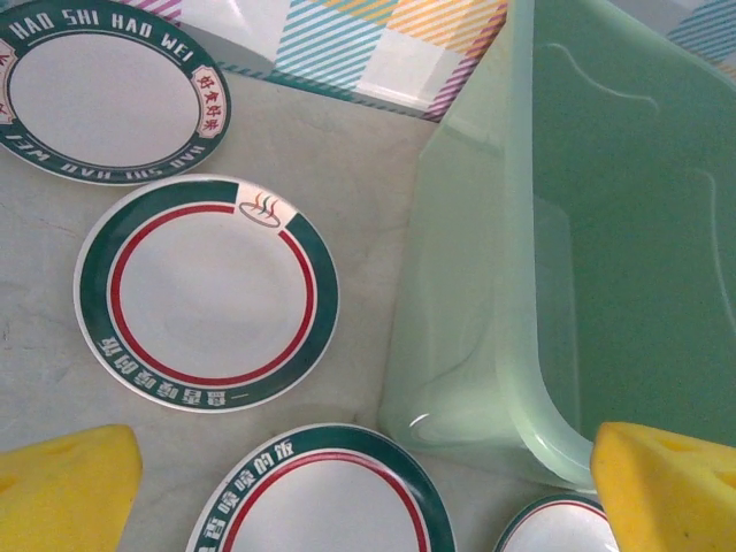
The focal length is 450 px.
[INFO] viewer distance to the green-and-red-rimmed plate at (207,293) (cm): 33.2
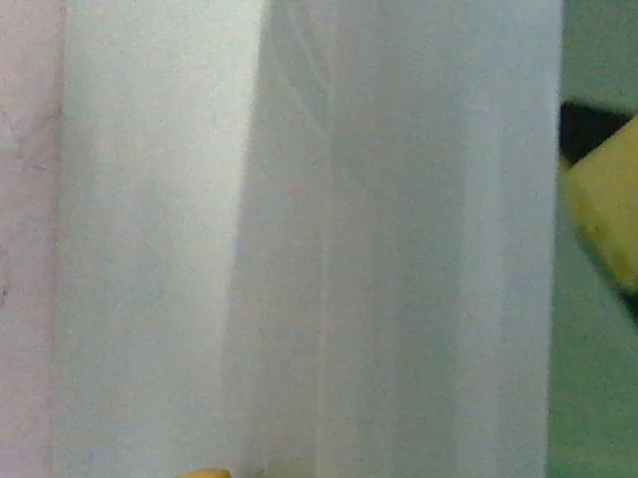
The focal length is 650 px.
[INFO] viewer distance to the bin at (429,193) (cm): 5.2
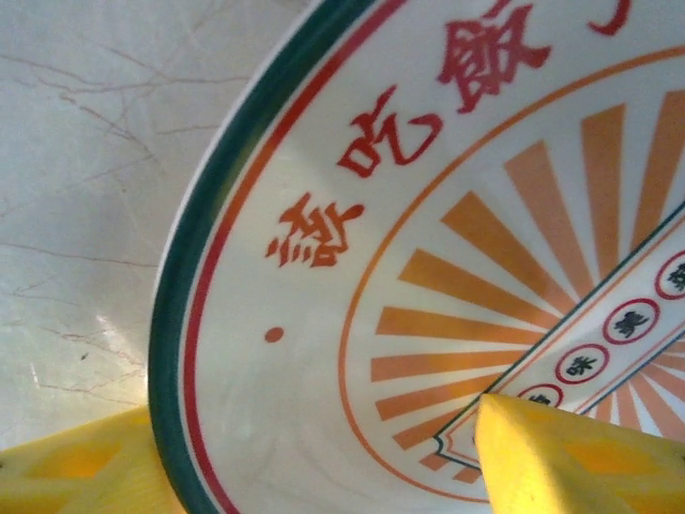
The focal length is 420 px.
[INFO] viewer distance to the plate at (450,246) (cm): 6.9
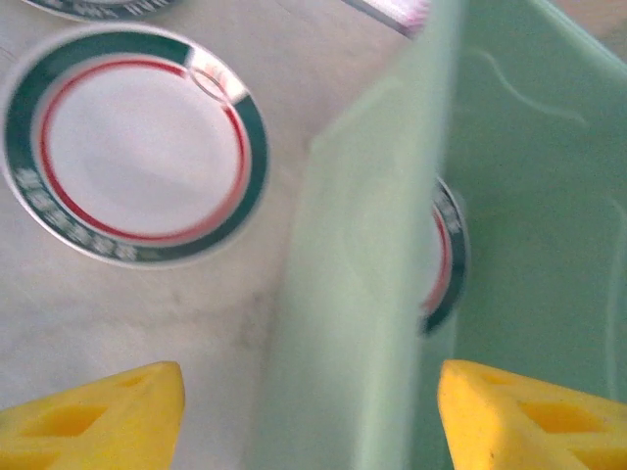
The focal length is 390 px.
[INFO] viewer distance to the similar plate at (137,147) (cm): 28.7
